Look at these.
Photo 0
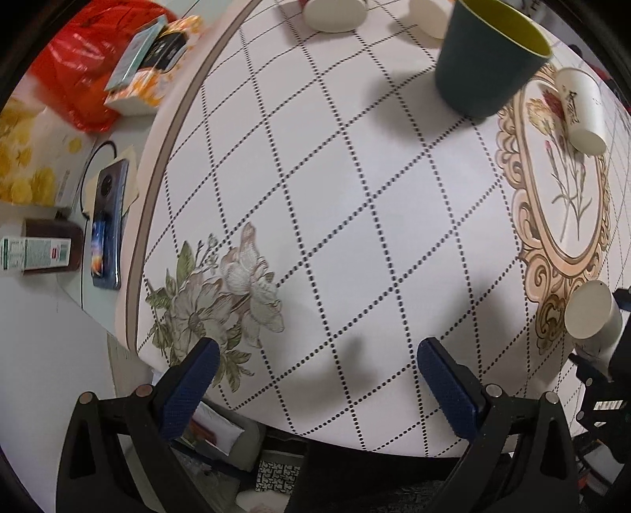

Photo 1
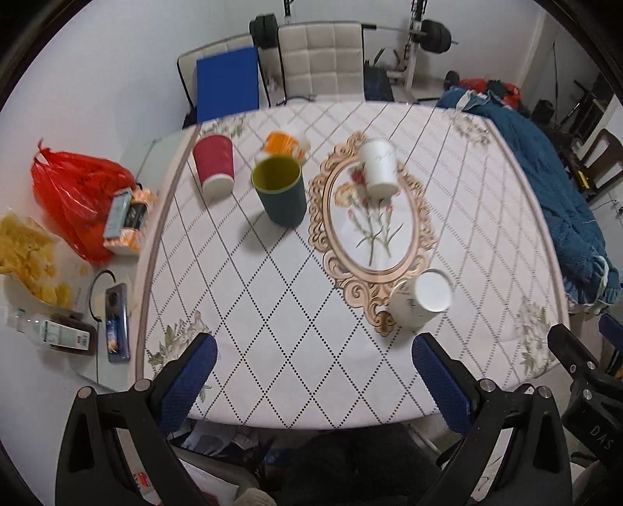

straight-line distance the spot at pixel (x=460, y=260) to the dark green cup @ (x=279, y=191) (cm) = 30.4
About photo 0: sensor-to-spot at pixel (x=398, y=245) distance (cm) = 16.3
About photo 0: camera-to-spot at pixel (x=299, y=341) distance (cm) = 17.8
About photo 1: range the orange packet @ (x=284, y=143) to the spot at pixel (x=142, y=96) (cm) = 77.4
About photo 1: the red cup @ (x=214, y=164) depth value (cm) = 37.5
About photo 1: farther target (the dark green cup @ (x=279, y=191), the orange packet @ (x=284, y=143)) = orange packet
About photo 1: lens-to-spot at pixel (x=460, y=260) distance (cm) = 34.2
